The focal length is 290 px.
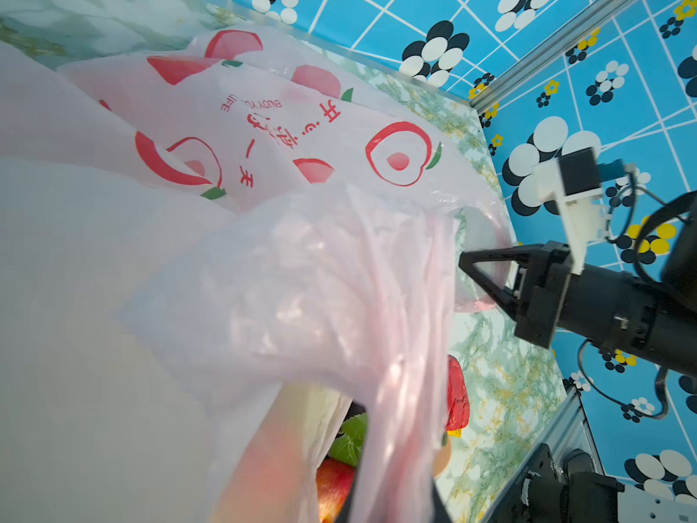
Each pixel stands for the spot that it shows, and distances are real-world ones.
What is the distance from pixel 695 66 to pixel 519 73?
31.7 cm

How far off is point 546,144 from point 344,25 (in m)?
0.523

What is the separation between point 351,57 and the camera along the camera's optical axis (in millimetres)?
510

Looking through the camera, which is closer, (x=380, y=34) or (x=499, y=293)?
(x=499, y=293)

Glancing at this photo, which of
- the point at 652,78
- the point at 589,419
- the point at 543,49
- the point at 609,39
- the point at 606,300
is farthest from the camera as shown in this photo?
the point at 589,419

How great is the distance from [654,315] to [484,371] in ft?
1.151

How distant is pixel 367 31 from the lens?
0.491m

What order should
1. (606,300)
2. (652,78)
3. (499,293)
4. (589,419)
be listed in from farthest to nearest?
(589,419) → (652,78) → (499,293) → (606,300)

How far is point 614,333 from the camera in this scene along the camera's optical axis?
0.195 meters

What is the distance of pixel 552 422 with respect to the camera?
57.6cm

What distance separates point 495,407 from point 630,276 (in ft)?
1.224

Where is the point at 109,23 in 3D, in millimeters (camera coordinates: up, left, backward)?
(217, 230, -308)

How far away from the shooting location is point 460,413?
30.0cm

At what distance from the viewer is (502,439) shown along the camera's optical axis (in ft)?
1.584

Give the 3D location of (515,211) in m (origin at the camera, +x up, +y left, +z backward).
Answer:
(0.125, -0.446, -0.718)

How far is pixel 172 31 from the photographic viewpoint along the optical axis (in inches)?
13.32

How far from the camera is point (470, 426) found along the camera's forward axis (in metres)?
0.451

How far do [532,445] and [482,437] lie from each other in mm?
156

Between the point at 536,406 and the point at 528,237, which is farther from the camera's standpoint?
the point at 528,237

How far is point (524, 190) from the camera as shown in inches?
27.25

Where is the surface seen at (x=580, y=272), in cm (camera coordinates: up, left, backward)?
(-0.9, -18.1, -20.6)

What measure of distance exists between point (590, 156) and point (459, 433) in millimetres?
382
